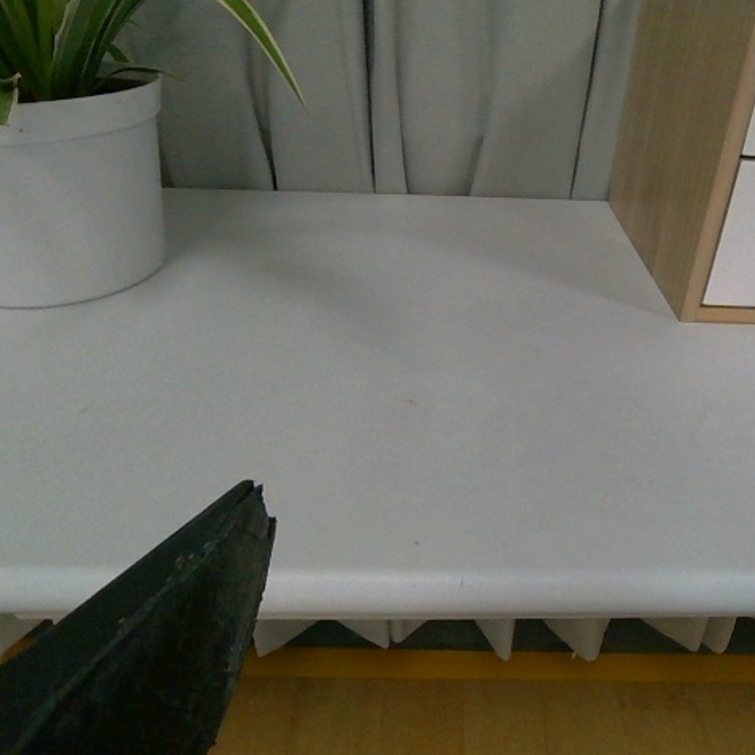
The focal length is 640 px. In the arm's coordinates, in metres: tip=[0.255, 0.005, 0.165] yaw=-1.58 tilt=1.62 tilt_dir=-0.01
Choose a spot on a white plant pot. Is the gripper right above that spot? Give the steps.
White plant pot: at (55, 195)
Going straight down, the gripper lands: below the picture
Error right in the picture ≈ -0.266 m
Error up in the picture ≈ 0.327 m
Picture right, in the arm's axes = (cos(yaw), sin(yaw)) = (cos(-1.58), sin(-1.58)) = (-0.009, -1.000)
Picture up, in the arm's axes = (-sin(yaw), cos(yaw)) = (1.000, -0.009)
Move = error right × picture right + error up × picture up = -0.266 × (-0.009, -1.000) + 0.327 × (1.000, -0.009) = (0.329, 0.263) m
New position = tip + move = (0.255, 0.005) + (0.329, 0.263) = (0.584, 0.268) m
Length of the move = √(0.329² + 0.263²) = 0.421 m
Lined up (within 0.02 m)? 0.421 ≥ 0.02, so no
